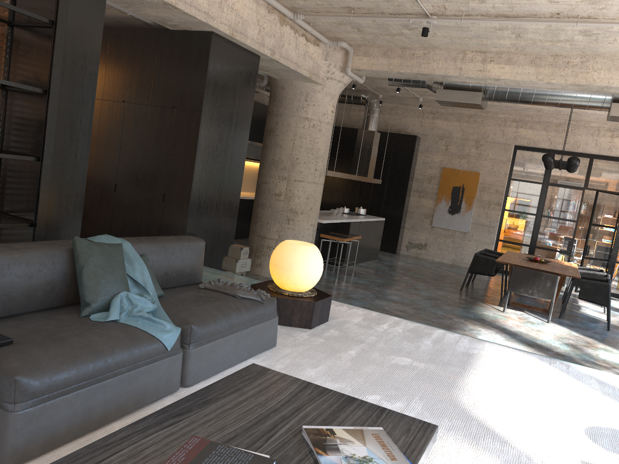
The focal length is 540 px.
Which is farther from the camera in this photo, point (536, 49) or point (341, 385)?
point (536, 49)

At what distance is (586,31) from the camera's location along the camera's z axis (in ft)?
18.8

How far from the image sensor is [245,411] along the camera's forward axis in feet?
6.74

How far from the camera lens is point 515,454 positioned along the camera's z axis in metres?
2.74

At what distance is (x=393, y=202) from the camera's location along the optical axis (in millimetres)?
13594

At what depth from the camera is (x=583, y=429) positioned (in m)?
3.20

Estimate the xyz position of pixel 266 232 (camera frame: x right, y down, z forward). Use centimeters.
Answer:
(-67, 1, 834)

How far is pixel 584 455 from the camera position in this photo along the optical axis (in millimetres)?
2855

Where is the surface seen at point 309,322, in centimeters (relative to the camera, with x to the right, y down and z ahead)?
(0, 74, 434)

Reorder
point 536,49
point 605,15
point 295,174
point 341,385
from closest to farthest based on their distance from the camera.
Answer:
point 341,385 < point 605,15 < point 536,49 < point 295,174

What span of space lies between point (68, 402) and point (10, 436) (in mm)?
240

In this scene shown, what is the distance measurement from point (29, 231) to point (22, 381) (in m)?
2.66

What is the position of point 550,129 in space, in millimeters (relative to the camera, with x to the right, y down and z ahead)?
(5565, -2367, 12383)

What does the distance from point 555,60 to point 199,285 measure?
562 centimetres

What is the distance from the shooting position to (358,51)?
25.9 feet

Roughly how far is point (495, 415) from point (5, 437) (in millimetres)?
2571

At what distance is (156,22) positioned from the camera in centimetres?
567

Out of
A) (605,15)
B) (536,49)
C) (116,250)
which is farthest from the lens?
(536,49)

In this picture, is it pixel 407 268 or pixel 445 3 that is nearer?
pixel 445 3

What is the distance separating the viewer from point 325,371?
11.4ft

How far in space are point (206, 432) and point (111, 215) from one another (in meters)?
5.02

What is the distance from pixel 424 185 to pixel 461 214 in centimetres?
119

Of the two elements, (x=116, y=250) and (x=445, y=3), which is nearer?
(x=116, y=250)
